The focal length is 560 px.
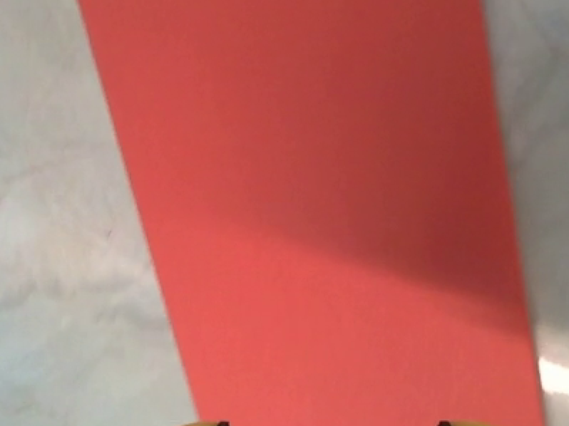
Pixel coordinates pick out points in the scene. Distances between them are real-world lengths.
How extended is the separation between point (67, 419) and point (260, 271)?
0.329ft

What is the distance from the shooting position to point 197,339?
153 millimetres

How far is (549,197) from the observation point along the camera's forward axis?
10.3 cm

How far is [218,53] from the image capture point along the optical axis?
0.129 m

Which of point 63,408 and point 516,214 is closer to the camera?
point 516,214

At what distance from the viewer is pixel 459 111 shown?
107 mm

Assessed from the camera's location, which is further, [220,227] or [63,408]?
[63,408]

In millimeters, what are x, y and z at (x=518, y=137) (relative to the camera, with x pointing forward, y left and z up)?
(103, -44, 14)

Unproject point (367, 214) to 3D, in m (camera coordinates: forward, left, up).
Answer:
(0.121, -0.018, 0.000)

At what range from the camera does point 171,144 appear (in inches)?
5.56

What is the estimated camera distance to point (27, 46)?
0.156 m

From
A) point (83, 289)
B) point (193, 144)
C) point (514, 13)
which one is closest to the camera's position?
point (514, 13)

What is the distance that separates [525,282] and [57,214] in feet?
0.420

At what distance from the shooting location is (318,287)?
131mm

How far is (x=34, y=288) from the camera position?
0.589 feet

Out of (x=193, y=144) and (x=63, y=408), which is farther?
(x=63, y=408)

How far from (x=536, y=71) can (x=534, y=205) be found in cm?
2.5

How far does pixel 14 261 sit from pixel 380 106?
129 millimetres

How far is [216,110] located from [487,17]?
63 mm

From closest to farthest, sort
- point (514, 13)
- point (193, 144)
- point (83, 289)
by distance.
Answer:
point (514, 13), point (193, 144), point (83, 289)

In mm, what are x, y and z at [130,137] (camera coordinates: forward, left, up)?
(147, 39, 19)

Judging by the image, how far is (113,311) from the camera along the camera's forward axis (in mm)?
166

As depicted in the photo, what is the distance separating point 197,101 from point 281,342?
62 millimetres
